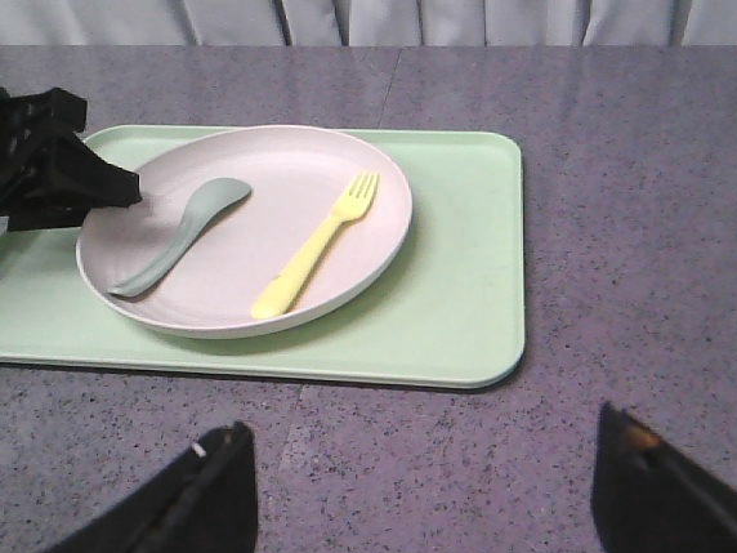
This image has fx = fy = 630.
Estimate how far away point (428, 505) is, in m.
0.314
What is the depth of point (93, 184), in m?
0.410
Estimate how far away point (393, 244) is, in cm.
42.7
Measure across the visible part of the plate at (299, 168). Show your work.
True span ≈ 22.0 cm
Edge pixels: (81, 273), (410, 191)
Span in the image = √((410 − 81)² + (273 − 191)²) = 339 px
